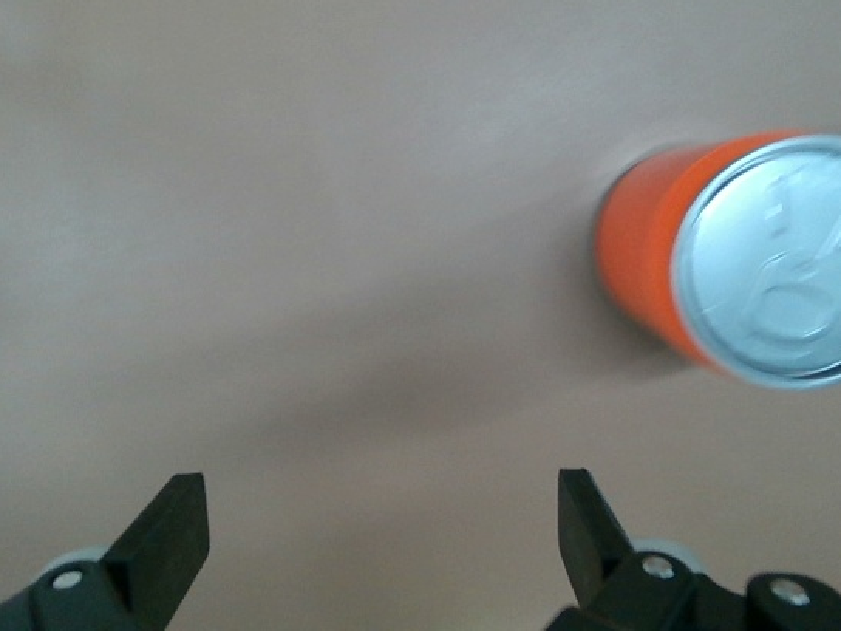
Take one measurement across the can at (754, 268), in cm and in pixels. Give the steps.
True size ≈ 16.5 cm
Edge pixels: (754, 135), (754, 382)
Size in pixels = 382 − 135 = 247 px
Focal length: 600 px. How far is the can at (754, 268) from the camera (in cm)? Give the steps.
Depth = focal length × true size ÷ size in pixels = 600 × 16.5 ÷ 247 = 40.1 cm
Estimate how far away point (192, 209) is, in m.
0.619
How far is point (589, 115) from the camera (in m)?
0.576
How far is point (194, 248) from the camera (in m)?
0.625
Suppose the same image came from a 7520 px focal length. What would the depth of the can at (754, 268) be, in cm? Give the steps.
Depth = focal length × true size ÷ size in pixels = 7520 × 16.5 ÷ 247 = 502.3 cm
